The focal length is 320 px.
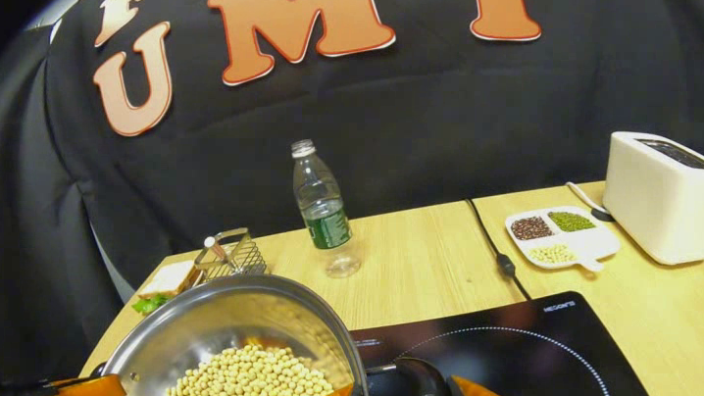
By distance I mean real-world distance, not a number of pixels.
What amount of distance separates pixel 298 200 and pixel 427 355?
0.297 meters

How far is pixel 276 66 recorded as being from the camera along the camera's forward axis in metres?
0.610

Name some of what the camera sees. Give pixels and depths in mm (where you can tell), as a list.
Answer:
- white toaster (666, 196)
- pot (229, 323): 247 mm
- black induction cooktop (553, 358): 189 mm
- power cord (501, 259)

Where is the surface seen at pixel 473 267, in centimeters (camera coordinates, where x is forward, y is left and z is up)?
(42.2, -17.6, -11.2)

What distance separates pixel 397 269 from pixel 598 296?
30.1 centimetres

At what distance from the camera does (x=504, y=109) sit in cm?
60.9

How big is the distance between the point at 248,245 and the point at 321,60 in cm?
43.9

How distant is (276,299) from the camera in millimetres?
225

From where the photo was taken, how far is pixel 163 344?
0.229 m

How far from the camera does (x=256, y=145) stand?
0.691m

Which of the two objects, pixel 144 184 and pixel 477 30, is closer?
pixel 477 30

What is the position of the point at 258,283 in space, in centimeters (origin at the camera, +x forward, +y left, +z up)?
(23.6, 7.7, -7.5)

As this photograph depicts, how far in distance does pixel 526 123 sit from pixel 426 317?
1.773ft

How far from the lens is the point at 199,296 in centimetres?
25.1

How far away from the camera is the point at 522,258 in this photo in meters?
0.404

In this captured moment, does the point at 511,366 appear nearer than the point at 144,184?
Yes

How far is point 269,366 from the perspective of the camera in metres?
0.214

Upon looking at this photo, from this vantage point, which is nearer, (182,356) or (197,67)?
(182,356)
